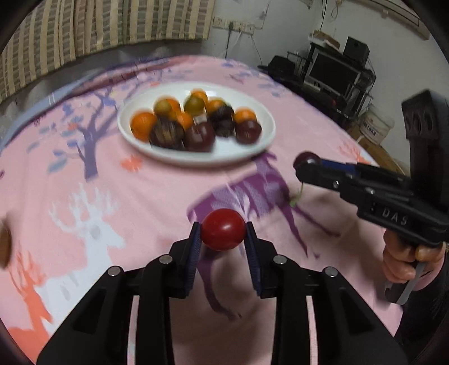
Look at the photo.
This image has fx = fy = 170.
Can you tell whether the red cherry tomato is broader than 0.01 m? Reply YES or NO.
YES
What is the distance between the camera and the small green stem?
about 0.214 m
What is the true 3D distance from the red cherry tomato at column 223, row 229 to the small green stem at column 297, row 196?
about 0.147 m
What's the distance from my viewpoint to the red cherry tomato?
about 0.106 m
